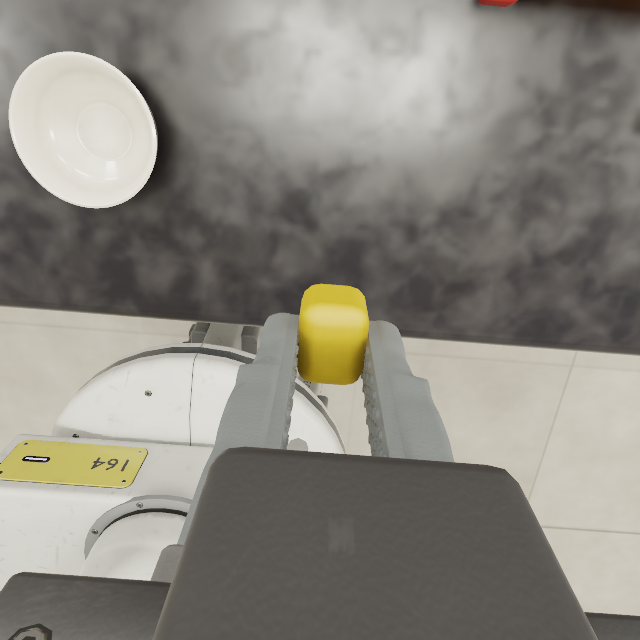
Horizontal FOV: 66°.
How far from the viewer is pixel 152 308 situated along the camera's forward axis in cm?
47.3

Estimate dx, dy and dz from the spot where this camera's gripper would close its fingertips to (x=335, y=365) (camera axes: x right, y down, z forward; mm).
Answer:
(1, 8, -16)

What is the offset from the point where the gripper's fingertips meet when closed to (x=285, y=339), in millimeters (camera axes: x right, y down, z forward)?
(-14, -1, -22)

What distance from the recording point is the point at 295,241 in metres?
0.44

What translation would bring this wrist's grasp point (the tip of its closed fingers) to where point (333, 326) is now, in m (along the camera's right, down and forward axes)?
(0.000, -0.005, -0.021)

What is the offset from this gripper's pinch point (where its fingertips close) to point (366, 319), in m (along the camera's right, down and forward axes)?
(0.011, -0.007, -0.019)

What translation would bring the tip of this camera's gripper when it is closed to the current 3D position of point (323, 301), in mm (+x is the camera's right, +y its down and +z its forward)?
(-3, -12, -18)

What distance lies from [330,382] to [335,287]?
3.2cm

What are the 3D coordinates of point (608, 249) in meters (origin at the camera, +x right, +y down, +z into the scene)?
(0.262, -0.064, 0.443)

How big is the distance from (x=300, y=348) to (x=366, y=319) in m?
0.02

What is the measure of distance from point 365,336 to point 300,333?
20mm

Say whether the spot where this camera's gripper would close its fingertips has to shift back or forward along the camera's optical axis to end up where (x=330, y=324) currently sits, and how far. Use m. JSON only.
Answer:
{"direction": "back", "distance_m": 0.021}

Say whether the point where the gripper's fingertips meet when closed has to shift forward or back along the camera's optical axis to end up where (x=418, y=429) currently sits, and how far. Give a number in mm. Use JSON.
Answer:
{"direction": "back", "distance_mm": 61}

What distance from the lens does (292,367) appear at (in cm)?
13.2

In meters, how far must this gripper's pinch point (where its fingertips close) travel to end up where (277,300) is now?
0.30

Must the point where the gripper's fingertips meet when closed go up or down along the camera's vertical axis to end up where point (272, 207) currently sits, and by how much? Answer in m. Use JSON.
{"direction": "up", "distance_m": 0.106}

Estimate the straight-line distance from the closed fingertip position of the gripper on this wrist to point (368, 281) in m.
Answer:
0.30

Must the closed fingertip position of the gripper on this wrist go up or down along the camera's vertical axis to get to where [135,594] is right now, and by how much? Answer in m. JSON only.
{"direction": "down", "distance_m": 0.025}

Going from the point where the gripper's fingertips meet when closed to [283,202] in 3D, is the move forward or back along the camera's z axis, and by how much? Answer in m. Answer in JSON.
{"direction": "forward", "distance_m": 0.262}

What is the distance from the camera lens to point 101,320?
133.5cm
